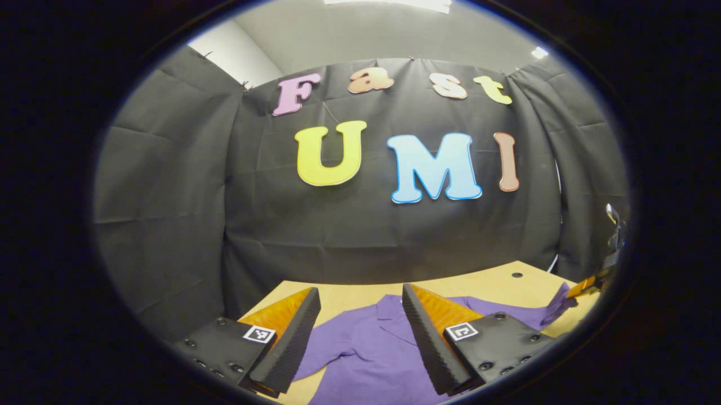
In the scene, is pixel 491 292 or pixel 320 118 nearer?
pixel 491 292

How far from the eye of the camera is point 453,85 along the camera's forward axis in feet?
2.466

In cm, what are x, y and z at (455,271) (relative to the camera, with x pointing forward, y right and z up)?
(73.3, 46.6, -35.5)

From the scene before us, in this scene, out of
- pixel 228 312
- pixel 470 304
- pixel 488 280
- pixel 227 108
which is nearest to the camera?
pixel 470 304

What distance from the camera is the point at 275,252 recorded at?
2.798ft

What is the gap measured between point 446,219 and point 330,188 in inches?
21.68

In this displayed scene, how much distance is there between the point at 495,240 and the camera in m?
0.703

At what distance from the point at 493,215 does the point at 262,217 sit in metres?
1.182

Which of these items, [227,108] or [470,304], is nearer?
[470,304]

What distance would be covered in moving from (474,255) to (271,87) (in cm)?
178.5

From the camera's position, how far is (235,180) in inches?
35.80

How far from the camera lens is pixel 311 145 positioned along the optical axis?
0.849 meters

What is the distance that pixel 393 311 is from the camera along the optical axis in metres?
0.503

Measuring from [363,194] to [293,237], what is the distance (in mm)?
417

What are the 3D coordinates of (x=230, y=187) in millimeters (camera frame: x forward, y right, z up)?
(911, -804, 137)

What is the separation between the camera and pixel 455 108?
742mm

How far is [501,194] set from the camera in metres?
0.692

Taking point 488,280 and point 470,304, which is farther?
point 488,280

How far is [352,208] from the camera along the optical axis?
800mm

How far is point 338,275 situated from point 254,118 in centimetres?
122.0

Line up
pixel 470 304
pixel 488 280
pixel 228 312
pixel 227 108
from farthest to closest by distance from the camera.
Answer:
pixel 227 108, pixel 228 312, pixel 488 280, pixel 470 304

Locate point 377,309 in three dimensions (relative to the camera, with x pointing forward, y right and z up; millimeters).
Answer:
(530, 61, -406)

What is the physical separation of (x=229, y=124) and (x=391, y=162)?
120.4 cm
